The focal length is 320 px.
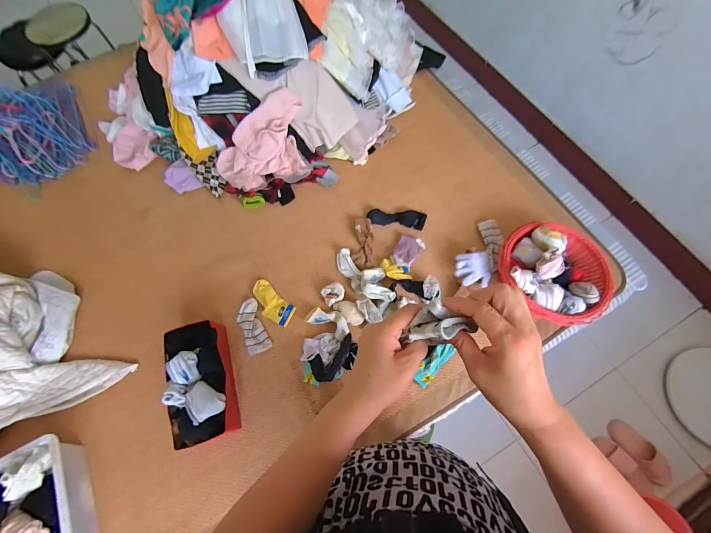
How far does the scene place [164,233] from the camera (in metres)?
1.028

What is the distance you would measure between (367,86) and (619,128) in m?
1.046

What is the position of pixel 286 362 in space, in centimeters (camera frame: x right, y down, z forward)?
(-18.8, 26.3, 86.3)

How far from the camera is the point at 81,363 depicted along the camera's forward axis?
86.4 cm

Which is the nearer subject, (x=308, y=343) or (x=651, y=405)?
(x=308, y=343)

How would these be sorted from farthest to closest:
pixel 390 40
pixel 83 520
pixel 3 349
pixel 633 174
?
1. pixel 633 174
2. pixel 390 40
3. pixel 3 349
4. pixel 83 520

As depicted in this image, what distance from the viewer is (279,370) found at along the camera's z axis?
85.7cm

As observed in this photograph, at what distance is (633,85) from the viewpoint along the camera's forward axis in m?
1.171

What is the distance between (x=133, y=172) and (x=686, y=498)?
2159 millimetres

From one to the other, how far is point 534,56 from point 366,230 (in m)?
1.241

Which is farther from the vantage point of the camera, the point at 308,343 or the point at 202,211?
the point at 202,211

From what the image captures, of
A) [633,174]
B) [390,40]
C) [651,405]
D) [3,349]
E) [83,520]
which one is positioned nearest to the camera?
[83,520]

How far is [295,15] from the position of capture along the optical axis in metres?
0.885

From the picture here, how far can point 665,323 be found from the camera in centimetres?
129.2

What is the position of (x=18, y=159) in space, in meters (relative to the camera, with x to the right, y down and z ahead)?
(-1.109, -0.351, 1.040)

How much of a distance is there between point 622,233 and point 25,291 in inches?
86.77

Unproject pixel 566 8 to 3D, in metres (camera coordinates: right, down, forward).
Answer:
(0.828, -1.015, 1.241)

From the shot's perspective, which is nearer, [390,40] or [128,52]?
[390,40]

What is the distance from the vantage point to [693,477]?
1071 millimetres

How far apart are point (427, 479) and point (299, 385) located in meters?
0.533

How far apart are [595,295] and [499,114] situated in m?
0.752

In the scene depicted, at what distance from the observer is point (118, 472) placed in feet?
2.602

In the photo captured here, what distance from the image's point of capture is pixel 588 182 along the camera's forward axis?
1469 millimetres
